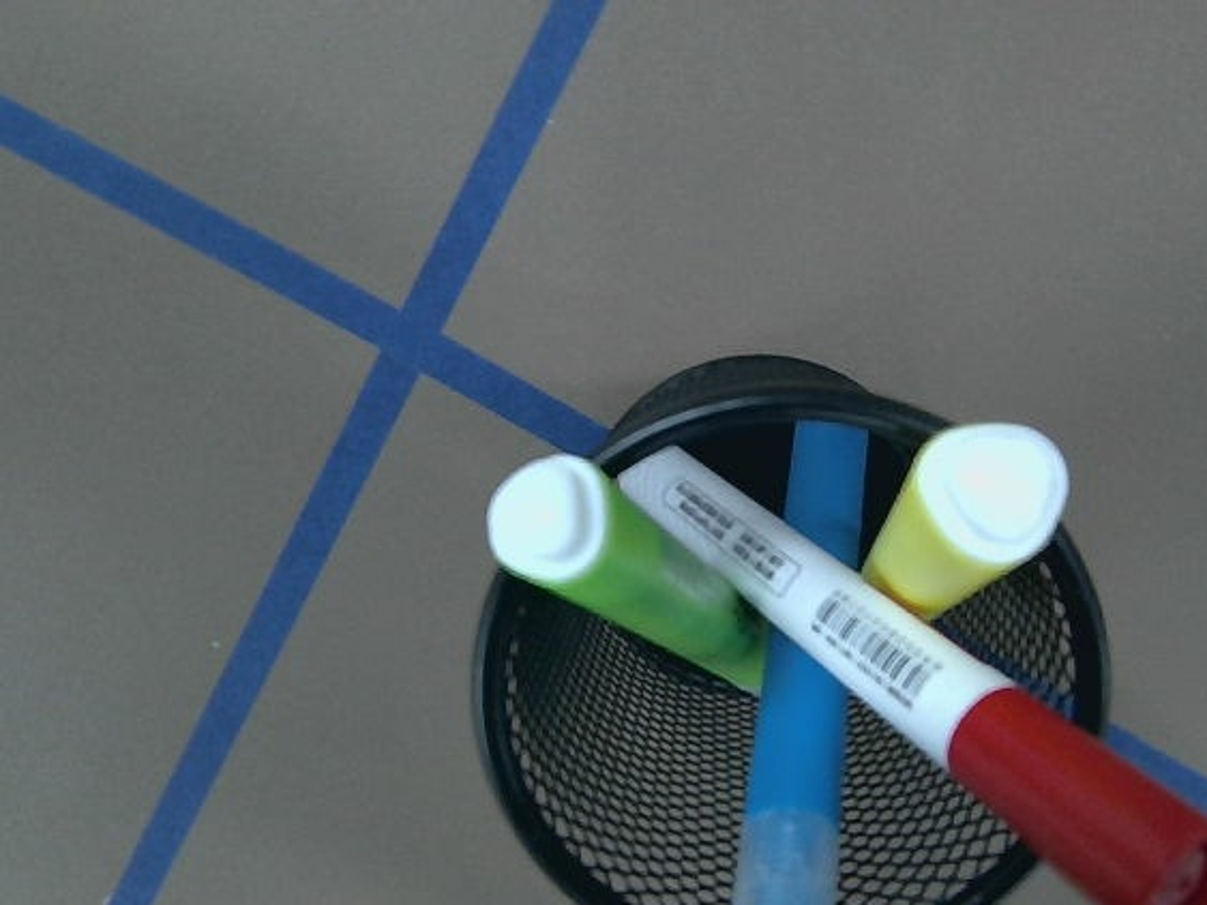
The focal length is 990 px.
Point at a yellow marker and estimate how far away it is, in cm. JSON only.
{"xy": [982, 494], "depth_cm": 10.2}
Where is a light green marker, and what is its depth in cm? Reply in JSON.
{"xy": [564, 530], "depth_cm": 10.9}
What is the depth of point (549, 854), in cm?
15.3
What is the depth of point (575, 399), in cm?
22.3
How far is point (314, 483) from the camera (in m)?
0.230
